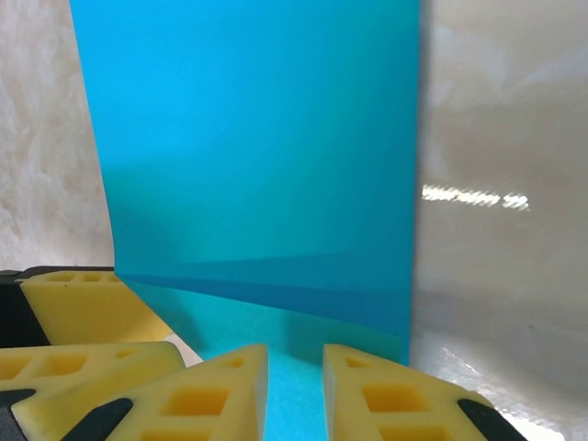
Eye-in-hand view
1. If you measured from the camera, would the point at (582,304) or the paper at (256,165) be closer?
Should be the point at (582,304).
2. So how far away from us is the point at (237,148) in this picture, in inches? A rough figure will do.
Roughly 5 in from the viewpoint.
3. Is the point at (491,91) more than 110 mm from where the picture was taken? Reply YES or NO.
NO
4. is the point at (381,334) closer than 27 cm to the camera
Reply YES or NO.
YES
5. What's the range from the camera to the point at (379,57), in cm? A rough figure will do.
The point at (379,57) sits about 10 cm away.
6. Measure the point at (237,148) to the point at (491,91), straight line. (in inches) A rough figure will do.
3 in
